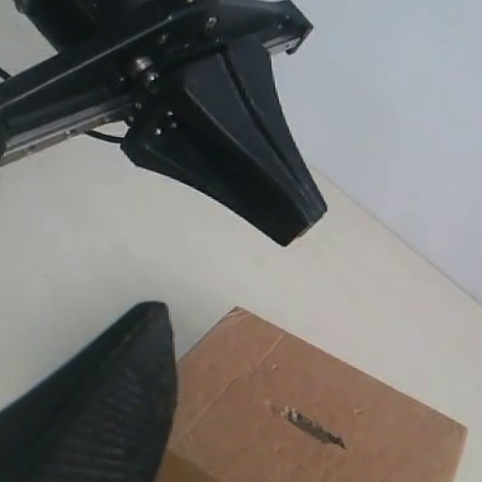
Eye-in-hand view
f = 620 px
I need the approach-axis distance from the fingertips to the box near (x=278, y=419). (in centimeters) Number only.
23.1
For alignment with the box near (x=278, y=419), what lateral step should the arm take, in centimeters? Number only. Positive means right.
-3.0
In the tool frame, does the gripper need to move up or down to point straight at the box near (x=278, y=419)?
down
